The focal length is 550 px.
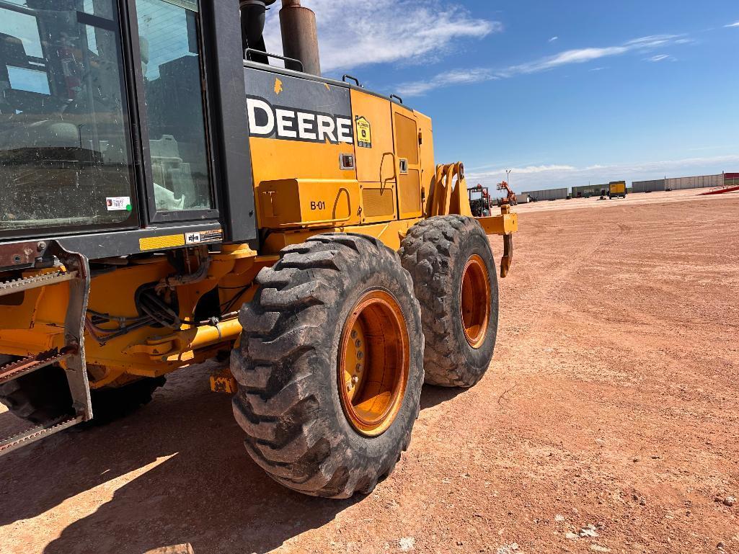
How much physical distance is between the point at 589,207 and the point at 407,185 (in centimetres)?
3785

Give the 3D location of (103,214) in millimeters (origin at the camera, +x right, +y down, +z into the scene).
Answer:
(-1273, -300, 2615)

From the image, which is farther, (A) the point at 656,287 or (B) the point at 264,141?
(A) the point at 656,287

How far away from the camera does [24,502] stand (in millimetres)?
3732

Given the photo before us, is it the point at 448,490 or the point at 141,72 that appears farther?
the point at 448,490

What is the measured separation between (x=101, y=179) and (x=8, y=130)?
1.37 feet

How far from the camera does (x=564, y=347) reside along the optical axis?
6254 mm

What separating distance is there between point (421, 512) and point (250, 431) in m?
1.14

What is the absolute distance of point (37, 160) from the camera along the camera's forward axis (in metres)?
2.38

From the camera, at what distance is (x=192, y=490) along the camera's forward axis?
11.8 feet

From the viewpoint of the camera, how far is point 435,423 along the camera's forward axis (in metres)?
4.39

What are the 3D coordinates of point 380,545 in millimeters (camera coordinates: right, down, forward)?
(57, 1427, 2900)

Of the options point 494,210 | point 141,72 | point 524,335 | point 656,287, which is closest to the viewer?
point 141,72

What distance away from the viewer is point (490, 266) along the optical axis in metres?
5.79

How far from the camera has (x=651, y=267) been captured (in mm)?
11445

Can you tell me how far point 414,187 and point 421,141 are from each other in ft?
1.96

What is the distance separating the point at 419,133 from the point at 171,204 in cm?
379

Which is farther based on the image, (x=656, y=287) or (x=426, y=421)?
(x=656, y=287)

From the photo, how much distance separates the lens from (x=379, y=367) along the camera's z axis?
12.5ft

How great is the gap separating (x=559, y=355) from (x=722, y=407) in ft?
5.89

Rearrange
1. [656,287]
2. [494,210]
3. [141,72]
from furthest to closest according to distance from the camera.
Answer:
[494,210] > [656,287] > [141,72]

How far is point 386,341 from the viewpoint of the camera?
3799 millimetres

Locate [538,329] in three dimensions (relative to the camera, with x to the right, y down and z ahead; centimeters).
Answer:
(222, 69, 720)
